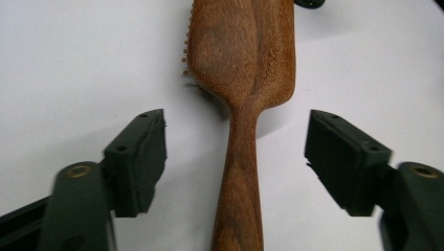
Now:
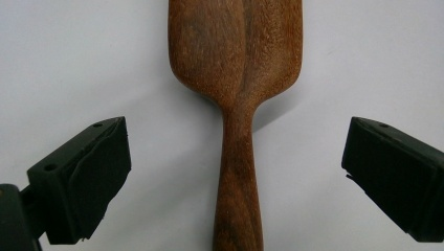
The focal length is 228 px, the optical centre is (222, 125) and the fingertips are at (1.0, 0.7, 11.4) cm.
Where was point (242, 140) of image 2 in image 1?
[249, 138]
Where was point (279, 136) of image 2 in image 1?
[270, 149]
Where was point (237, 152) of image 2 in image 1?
[244, 148]
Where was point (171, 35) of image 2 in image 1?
[192, 37]
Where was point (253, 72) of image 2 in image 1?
[262, 80]
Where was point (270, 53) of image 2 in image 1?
[275, 69]
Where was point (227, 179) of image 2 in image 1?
[234, 174]
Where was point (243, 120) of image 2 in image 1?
[251, 120]
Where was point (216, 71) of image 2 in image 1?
[231, 73]
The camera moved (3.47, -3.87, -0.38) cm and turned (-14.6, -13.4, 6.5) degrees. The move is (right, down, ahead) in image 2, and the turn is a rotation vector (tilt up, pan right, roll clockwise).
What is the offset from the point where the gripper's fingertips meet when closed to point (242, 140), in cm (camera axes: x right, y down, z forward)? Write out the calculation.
In image 1: (249, 138)
Lens distortion: small
Without the rotation = (249, 138) rotated by (14.6, 13.4, -6.5) degrees = (305, 71)
Disparity in y = 71 - 140 = -69 px
Pixels from centre = 71 - 125 = -54 px
Depth = (focal length * move down - pixels from centre * move ahead) / disparity = (228 * (-3.87) - (-54) * (-0.38)) / (-69) = (-882.36 - 20.52) / (-69) = -902.88 / (-69) = 13.1 cm
Right of the camera = (x - centre x) * depth / focal length = (242 - 222) * 13.1 / 228 = 1.1 cm
Down from the camera = (y - centre y) * depth / focal length = (140 - 125) * 13.1 / 228 = 0.9 cm
Offset = (right, down, depth) - fingertips = (1.1, 0.9, 13.1) - (1.0, 0.7, 11.4) = (0.1, 0.2, 1.7) cm
Would the fingertips close on that exact spot? no
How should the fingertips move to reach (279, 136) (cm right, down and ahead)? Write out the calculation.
In image 1: (270, 149)
Lens distortion: small
Without the rotation = (270, 149) rotated by (14.6, 13.4, -6.5) degrees = (330, 81)
Disparity in y = 81 - 136 = -55 px
Pixels from centre = 81 - 125 = -44 px
Depth = (focal length * move down - pixels from centre * move ahead) / disparity = (228 * (-3.87) - (-44) * (-0.38)) / (-55) = (-882.36 - 16.72) / (-55) = -899.08 / (-55) = 16.3 cm
Right of the camera = (x - centre x) * depth / focal length = (279 - 222) * 16.3 / 228 = 4.1 cm
Down from the camera = (y - centre y) * depth / focal length = (136 - 125) * 16.3 / 228 = 0.8 cm
Offset = (right, down, depth) - fingertips = (4.1, 0.8, 16.3) - (1.0, 0.7, 11.4) = (3.1, 0.1, 4.9) cm
Would the fingertips close on that exact spot? no
